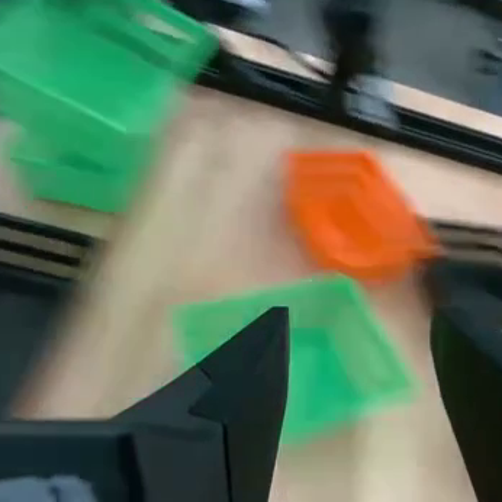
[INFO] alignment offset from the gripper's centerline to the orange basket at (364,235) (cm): right by 5 / down by 12
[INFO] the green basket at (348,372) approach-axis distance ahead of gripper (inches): 9
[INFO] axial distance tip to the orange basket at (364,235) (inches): 16
